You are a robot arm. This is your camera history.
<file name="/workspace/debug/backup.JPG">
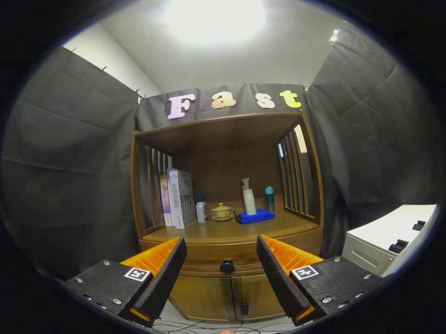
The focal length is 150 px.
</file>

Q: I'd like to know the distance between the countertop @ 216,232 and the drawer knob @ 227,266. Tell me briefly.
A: Just about 16 cm.
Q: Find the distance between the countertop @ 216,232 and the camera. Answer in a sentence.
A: The countertop @ 216,232 sits about 44 cm away.
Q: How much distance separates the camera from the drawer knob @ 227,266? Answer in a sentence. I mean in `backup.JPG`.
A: It's roughly 28 cm from the lens.
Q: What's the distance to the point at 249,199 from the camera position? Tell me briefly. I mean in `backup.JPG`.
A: 61 cm, roughly.
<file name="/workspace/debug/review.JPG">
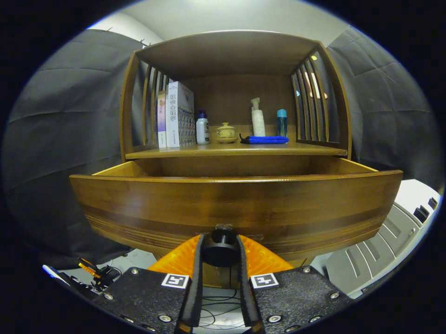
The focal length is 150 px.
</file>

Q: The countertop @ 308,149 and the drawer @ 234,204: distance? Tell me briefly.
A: Looks like 23 cm.
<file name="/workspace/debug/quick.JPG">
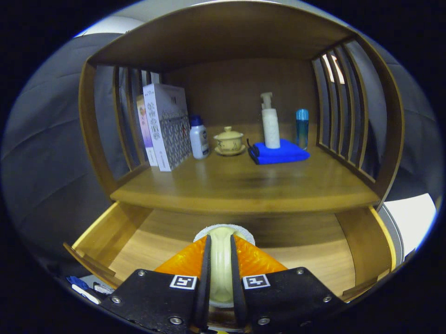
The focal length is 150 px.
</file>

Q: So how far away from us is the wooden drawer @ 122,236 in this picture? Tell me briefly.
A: 24 cm or so.
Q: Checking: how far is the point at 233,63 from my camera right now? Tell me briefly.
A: Around 38 cm.
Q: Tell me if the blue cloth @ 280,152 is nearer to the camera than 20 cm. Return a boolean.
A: False
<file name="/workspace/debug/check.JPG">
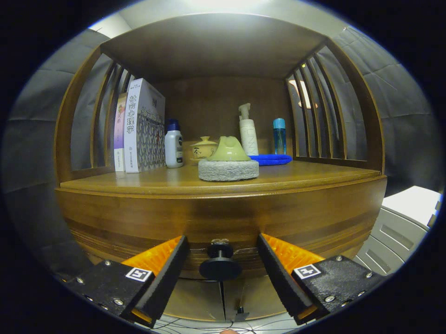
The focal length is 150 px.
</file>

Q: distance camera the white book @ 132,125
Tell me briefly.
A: Estimated at 26 cm.
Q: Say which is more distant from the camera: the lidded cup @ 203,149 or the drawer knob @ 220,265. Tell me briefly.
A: Probably the lidded cup.
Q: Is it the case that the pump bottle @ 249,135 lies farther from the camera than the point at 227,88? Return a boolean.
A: False
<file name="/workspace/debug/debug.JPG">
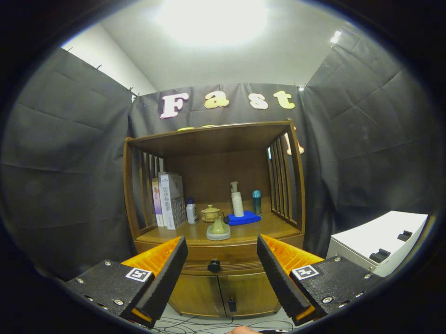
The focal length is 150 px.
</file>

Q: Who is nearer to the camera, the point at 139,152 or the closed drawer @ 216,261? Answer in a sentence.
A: The closed drawer @ 216,261 is in front.
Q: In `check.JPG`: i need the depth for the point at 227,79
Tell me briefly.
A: Looks like 46 cm.
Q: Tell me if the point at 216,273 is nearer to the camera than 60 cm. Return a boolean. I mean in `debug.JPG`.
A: True
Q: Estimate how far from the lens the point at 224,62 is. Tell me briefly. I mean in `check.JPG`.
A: 36 cm.
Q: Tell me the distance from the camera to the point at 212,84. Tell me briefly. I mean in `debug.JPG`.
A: Close to 149 cm.
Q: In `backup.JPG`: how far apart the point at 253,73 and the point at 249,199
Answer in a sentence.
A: I'd say 238 cm.
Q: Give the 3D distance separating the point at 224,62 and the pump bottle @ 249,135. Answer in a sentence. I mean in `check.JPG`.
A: I get 28 cm.
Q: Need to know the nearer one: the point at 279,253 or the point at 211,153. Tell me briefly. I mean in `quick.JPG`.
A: Should be the point at 279,253.
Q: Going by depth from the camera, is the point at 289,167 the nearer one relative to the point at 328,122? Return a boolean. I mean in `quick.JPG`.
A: True
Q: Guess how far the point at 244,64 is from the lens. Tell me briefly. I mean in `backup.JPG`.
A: Estimated at 190 cm.
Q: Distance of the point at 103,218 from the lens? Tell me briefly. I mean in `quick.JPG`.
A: Looks like 21 cm.
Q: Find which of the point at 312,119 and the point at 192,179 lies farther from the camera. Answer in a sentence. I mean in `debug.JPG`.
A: My answer is the point at 312,119.
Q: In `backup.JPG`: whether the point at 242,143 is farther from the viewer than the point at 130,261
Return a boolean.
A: True
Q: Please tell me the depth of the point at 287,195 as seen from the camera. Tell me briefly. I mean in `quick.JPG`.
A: Around 22 cm.
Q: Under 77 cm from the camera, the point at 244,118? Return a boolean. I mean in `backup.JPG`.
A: True
